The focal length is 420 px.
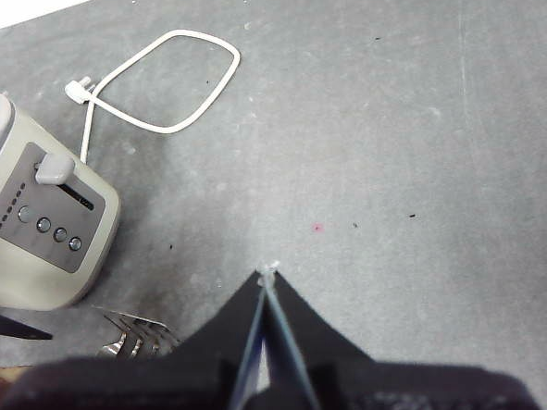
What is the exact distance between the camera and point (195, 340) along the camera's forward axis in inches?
3.41

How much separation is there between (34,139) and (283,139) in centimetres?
24.5

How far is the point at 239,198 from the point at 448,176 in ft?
0.690

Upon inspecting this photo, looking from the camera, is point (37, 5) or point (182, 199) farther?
point (37, 5)

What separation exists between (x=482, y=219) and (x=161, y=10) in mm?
575

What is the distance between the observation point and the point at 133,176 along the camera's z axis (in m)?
0.510

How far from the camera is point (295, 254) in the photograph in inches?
15.78

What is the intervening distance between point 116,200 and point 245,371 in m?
0.409

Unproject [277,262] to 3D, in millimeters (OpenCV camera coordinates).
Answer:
(4, 55, 402)

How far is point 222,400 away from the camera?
62 millimetres

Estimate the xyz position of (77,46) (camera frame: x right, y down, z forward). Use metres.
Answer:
(-0.325, -0.263, 0.690)

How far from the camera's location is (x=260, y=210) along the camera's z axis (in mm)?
435

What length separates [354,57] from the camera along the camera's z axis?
1.640 feet

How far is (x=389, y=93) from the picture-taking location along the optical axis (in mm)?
459

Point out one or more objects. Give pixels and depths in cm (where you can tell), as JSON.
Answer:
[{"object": "toaster", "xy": [34, 228], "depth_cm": 35.6}, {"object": "white power cord", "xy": [144, 53]}, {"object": "rack", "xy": [137, 332], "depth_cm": 40.6}]

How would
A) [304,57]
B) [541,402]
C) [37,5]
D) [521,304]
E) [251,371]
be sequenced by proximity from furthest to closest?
[37,5] > [304,57] > [521,304] > [541,402] > [251,371]

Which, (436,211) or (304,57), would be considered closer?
(436,211)

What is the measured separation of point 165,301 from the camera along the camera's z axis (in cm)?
41.7
